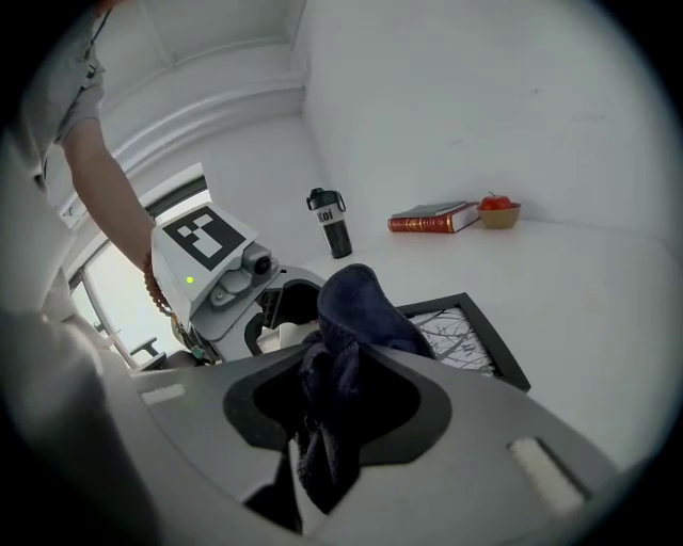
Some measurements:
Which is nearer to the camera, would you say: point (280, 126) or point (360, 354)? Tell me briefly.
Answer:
That's point (360, 354).
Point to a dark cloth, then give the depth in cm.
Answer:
(352, 299), 11 centimetres
